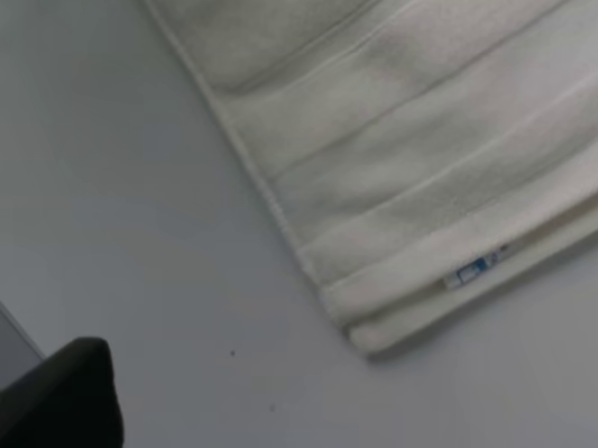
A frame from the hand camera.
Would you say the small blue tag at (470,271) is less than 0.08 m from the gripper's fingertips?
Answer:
no
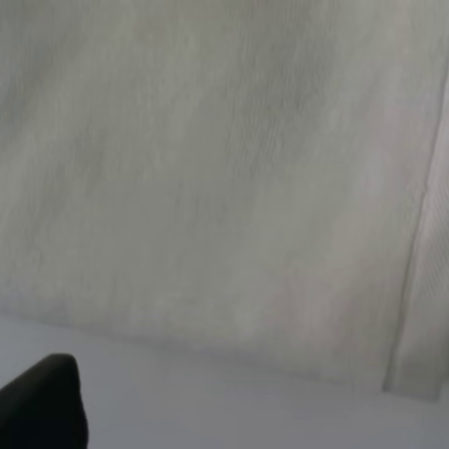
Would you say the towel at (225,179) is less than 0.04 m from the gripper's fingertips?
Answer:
no
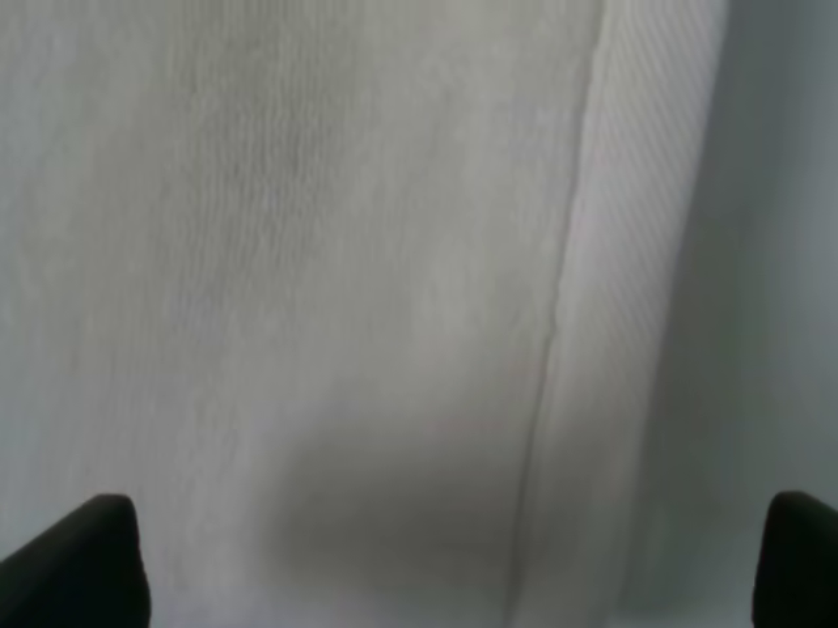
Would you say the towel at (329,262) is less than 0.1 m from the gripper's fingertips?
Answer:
yes
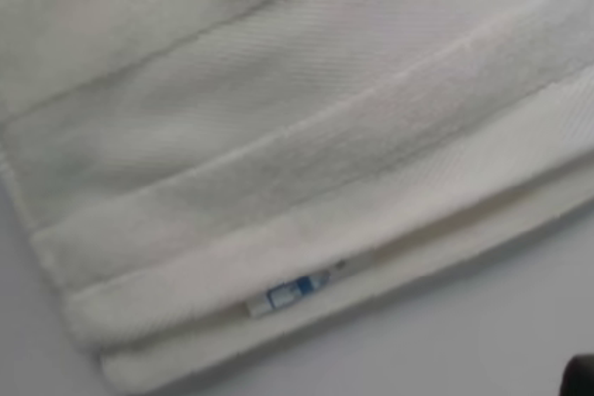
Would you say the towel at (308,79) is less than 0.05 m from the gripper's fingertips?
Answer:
no
